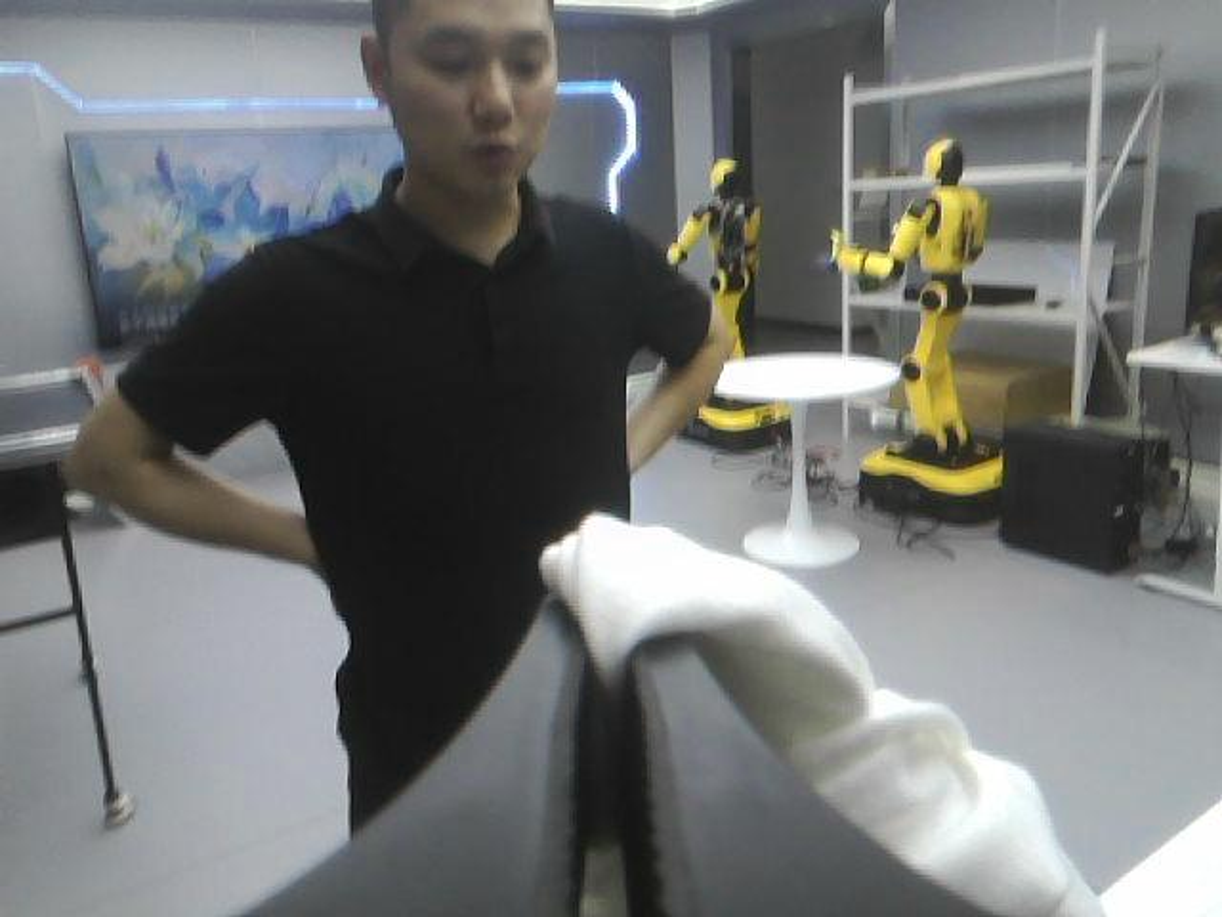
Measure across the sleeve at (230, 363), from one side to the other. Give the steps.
Real size ~ 13.3 cm
Edges: (183, 316), (279, 412)
Size in pixels = sqrt((279 - 183)**2 + (412 - 316)**2) = 136 px
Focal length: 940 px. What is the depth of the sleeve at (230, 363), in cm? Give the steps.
Distance from the camera = focal length * real size / size in pixels = 940 * 13.3 / 136 = 91.9 cm
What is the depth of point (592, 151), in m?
6.914
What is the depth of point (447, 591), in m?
0.944
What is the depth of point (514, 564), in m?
0.963
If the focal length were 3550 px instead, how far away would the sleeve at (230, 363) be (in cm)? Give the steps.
Distance from the camera = focal length * real size / size in pixels = 3550 * 13.3 / 136 = 347.2 cm
